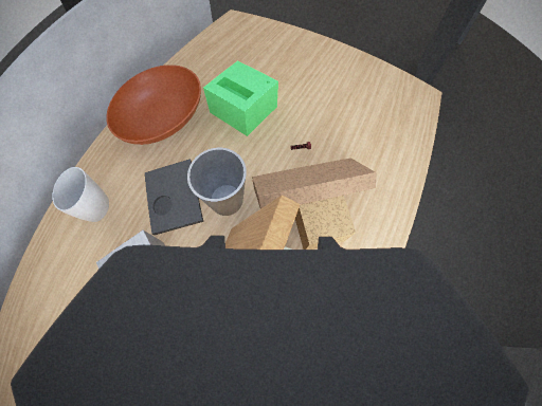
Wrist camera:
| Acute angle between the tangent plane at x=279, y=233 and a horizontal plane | 19 degrees |
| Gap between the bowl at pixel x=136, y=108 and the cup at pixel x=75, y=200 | 3 inches |
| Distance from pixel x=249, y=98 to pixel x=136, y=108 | 9 inches |
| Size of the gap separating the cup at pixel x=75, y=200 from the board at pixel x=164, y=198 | 3 inches |
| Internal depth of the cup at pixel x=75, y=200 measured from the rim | 3 inches |
